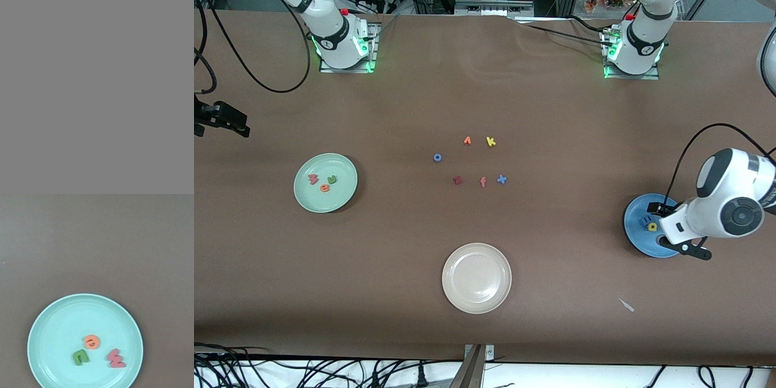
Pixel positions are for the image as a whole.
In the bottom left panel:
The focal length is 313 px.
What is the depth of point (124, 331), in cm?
54.3
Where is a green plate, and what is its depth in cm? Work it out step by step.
Location: (56, 369)
Edges: (27, 349), (143, 349)
Size in pixels = 143 − 27 = 116 px
True size ≈ 20.1 cm
Depth = focal length × true size / size in pixels = 313 × 20.1 / 116 = 54.2 cm
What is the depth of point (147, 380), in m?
0.57
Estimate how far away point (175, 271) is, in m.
0.53
